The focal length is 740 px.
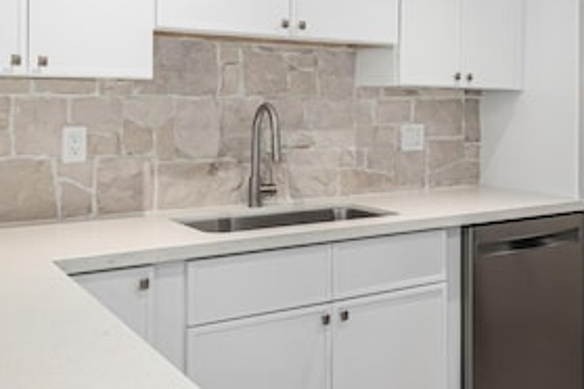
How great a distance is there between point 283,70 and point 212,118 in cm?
37

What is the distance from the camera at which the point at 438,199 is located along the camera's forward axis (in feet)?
10.5

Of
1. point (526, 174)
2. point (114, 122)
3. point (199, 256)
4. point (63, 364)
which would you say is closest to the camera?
point (63, 364)

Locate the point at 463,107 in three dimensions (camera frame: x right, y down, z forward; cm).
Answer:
(86, -43, 359)

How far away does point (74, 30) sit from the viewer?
244 cm

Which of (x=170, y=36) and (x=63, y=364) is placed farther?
(x=170, y=36)

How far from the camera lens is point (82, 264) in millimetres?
2170

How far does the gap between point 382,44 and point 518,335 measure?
4.29 ft

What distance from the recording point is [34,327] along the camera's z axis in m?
1.52

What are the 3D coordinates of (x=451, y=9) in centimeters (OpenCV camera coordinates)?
(69, -81, 310)

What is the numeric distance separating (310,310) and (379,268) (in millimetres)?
295

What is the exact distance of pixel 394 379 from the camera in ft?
8.96

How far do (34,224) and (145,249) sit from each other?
0.64m

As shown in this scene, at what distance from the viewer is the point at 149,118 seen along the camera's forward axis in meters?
2.89

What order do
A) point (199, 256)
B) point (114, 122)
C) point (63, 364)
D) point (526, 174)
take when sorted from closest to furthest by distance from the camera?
point (63, 364)
point (199, 256)
point (114, 122)
point (526, 174)

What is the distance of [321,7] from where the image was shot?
281 centimetres

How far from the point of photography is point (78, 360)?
4.31ft

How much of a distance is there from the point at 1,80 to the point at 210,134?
29.6 inches

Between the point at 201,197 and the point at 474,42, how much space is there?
1.35m

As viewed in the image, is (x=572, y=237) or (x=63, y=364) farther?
(x=572, y=237)

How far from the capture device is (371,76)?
3.17 metres

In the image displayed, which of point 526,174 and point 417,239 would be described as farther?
point 526,174

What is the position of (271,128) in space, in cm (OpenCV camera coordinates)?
(-8, -28, 308)
